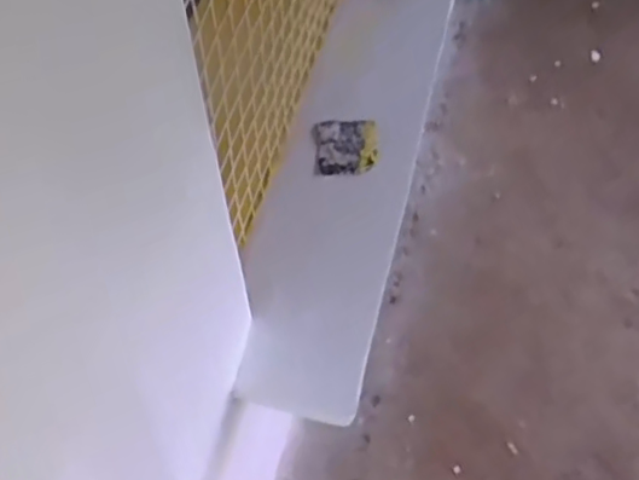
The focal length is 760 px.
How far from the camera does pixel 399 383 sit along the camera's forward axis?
1.974m

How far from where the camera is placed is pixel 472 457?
1901mm

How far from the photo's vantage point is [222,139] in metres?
1.092

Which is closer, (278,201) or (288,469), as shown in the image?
(278,201)

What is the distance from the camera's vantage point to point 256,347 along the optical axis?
4.133ft

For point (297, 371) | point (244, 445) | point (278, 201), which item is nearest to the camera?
point (297, 371)

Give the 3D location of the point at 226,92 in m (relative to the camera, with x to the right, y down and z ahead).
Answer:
(-0.128, -0.202, 1.038)

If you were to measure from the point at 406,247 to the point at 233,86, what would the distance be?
122.1 centimetres

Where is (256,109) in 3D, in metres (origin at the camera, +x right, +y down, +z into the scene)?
(-0.101, -0.209, 1.212)

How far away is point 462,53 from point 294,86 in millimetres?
1179

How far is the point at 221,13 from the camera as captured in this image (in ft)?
3.138

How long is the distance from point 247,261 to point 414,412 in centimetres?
84.1

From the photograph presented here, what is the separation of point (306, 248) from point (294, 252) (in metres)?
0.022

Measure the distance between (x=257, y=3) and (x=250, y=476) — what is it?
1166 mm

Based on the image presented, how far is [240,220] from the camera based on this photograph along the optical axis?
1303mm

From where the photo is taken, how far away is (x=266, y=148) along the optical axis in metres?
1.345

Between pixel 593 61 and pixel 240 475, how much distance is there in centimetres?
151.1

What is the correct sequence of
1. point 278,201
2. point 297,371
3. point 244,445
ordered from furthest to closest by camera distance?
point 244,445 → point 278,201 → point 297,371

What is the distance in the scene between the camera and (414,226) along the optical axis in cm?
222.1

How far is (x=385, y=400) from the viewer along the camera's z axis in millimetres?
1964

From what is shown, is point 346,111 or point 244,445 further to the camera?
point 244,445

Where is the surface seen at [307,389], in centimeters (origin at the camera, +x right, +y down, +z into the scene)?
(-2.0, 24.1, 122.6)

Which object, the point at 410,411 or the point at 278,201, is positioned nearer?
the point at 278,201
